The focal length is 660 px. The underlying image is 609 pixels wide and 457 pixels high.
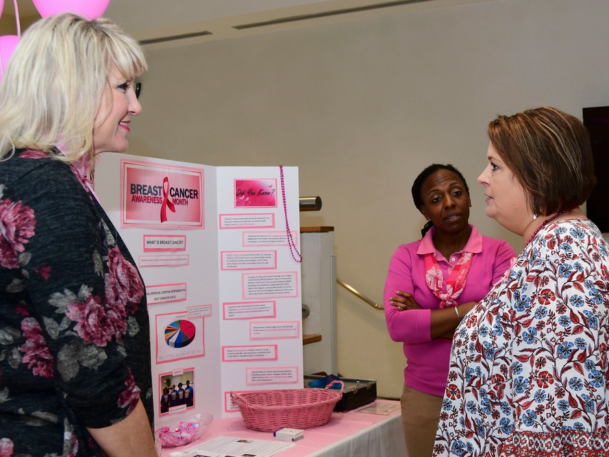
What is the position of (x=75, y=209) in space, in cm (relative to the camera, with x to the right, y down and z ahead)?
(-39, -3, 112)

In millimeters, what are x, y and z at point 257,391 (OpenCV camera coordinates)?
(-194, 670, 2698)

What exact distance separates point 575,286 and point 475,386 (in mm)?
346

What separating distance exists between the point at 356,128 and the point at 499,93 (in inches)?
37.9

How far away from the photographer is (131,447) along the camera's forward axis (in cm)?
118

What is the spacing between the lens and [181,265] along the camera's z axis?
2582mm

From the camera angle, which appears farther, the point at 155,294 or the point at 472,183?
the point at 472,183

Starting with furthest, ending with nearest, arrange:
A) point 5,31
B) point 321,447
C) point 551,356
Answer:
point 5,31, point 321,447, point 551,356

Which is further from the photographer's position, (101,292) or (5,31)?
(5,31)

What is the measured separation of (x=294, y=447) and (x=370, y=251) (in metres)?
2.30

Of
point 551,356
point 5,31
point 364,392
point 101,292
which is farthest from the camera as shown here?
point 5,31

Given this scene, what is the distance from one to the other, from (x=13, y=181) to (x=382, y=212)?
346 centimetres

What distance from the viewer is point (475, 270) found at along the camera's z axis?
8.80 feet

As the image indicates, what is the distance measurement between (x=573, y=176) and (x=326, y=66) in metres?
3.13

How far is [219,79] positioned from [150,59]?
0.67 metres

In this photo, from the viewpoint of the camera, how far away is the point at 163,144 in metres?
5.19

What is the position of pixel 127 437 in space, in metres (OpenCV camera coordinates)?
(-0.32, 0.37, 1.17)

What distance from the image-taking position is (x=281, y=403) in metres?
2.69

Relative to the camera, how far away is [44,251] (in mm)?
1078

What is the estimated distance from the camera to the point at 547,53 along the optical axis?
394cm

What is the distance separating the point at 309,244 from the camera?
3.14 m

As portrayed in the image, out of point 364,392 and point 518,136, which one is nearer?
point 518,136

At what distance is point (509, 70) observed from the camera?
4.04 meters
